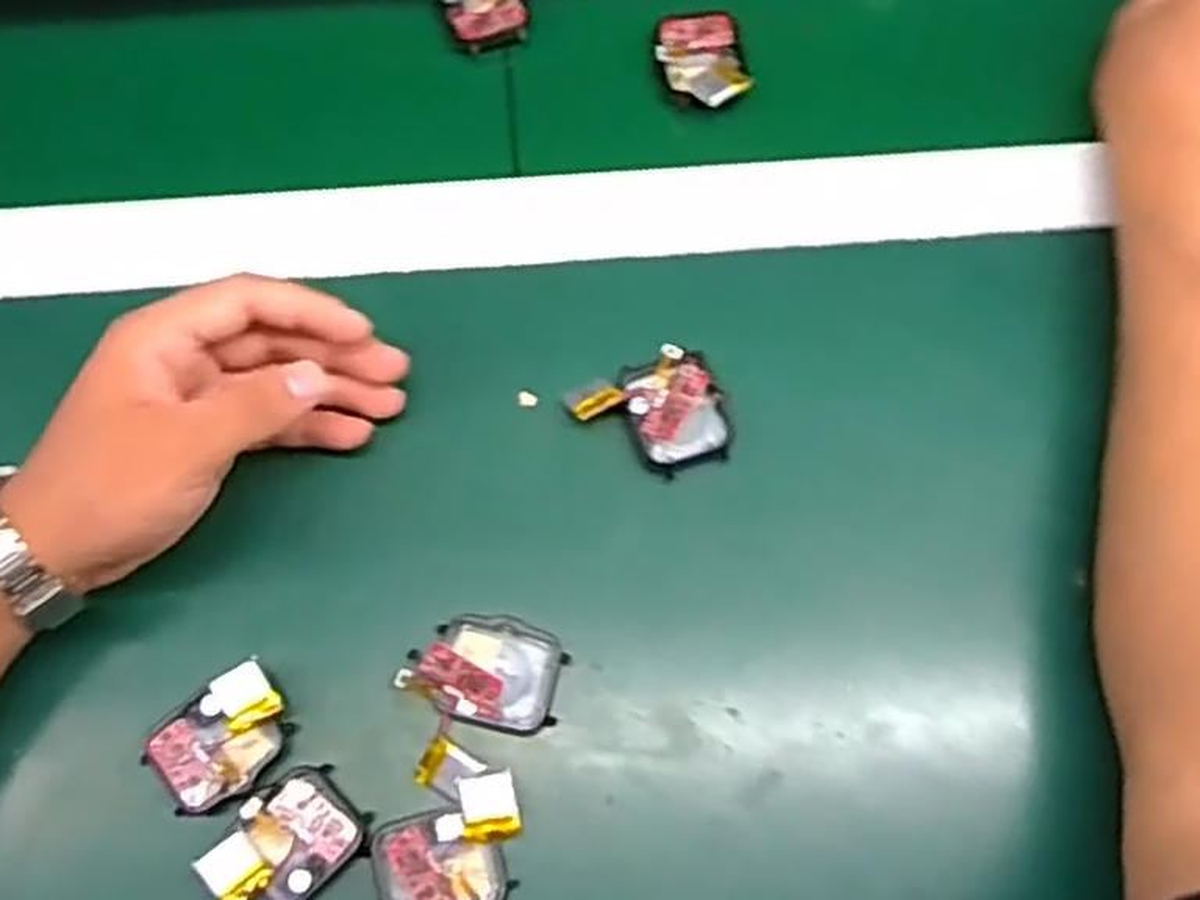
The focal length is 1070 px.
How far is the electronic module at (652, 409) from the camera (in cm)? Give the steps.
Edge pixels: (574, 420), (703, 355)
True size ≈ 5.6 cm
Apparent size = √((703 − 574)² + (420 − 355)²) = 144 px
Depth = focal length × true size ÷ apparent size = 1070 × 5.6 ÷ 144 = 41.6 cm
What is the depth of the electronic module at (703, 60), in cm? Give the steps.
Edge pixels: (654, 61), (744, 61)
True size ≈ 3.9 cm
Apparent size = 744 − 654 = 90 px
Depth = focal length × true size ÷ apparent size = 1070 × 3.9 ÷ 90 = 46.4 cm
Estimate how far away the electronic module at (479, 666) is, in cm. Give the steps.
Edge pixels: (409, 652), (554, 696)
True size ≈ 5.5 cm
Apparent size = √((554 − 409)² + (696 − 652)²) = 152 px
Depth = focal length × true size ÷ apparent size = 1070 × 5.5 ÷ 152 = 38.7 cm
